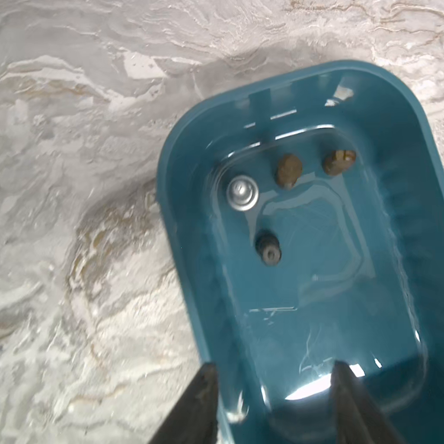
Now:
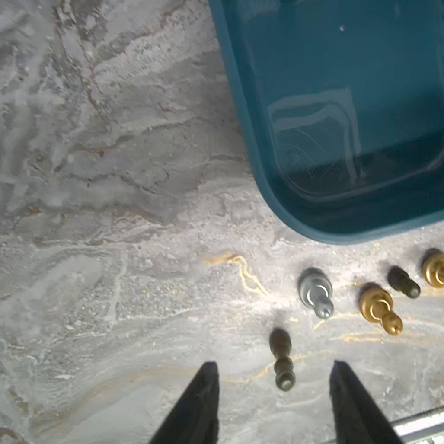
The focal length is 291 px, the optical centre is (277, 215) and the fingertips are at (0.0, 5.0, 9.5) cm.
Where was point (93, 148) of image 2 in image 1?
[92, 396]
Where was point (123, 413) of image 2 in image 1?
out of view
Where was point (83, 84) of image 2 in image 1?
[87, 340]
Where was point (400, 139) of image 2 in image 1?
[378, 370]
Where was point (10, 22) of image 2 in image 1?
[27, 292]
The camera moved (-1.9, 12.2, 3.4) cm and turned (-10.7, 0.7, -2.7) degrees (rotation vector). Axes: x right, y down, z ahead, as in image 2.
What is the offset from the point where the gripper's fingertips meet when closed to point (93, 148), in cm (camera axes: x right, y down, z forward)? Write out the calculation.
In image 1: (92, 396)
Lens distortion: small, but non-square pixels can throw off triangulation
Estimated depth ≈ 20.1 cm
Right of the camera ≈ -12.8 cm
Down from the camera ≈ -4.4 cm
From the fingertips = (right, down, depth) − fingertips = (-12.8, -4.4, 20.1) − (0.0, 5.0, 9.5) = (-12.8, -9.4, 10.6) cm
Between the fingers? no
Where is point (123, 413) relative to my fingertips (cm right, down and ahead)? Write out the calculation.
In image 1: out of view, so can't triangulate
Estimated depth ≈ 22.8 cm
Right of the camera ≈ -12.1 cm
Down from the camera ≈ 14.5 cm
From the fingertips = (right, down, depth) − fingertips = (-12.1, 14.5, 22.8) − (0.0, 5.0, 9.5) = (-12.1, 9.5, 13.3) cm
Between the fingers? no
